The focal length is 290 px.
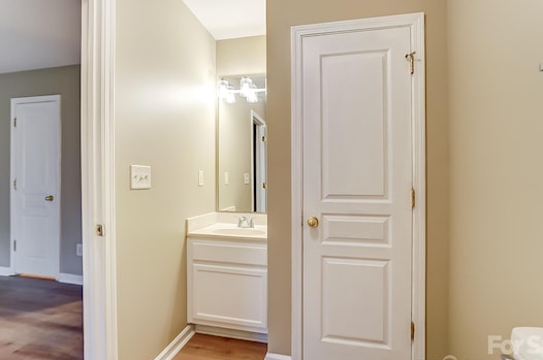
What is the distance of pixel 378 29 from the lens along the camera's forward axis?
1653 mm

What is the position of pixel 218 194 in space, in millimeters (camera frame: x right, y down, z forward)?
(-504, 135, 2688)

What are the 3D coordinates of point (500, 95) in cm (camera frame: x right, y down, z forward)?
(89, -33, 114)

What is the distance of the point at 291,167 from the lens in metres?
1.76

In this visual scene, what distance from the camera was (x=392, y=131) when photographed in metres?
1.65

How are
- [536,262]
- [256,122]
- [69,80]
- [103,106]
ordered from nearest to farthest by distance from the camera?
[536,262]
[103,106]
[256,122]
[69,80]

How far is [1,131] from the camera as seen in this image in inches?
135

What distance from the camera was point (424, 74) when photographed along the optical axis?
1.61 metres

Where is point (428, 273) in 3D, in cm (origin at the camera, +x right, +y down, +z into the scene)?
(88, 52, 163)

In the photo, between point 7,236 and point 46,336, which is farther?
point 7,236

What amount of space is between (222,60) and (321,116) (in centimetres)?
141

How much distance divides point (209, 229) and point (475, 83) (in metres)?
1.98

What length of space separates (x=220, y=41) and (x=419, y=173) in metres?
2.09

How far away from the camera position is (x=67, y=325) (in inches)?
92.1

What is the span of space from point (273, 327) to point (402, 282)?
32.5 inches

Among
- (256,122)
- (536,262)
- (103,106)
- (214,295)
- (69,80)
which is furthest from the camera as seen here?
(69,80)

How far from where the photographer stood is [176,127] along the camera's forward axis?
78.1 inches

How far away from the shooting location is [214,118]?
2663 mm

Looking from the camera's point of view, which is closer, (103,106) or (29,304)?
(103,106)

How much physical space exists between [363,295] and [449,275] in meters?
0.47

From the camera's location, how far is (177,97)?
6.57 feet

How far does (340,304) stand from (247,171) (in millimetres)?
1329

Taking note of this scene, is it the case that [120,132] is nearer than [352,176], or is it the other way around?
[120,132]
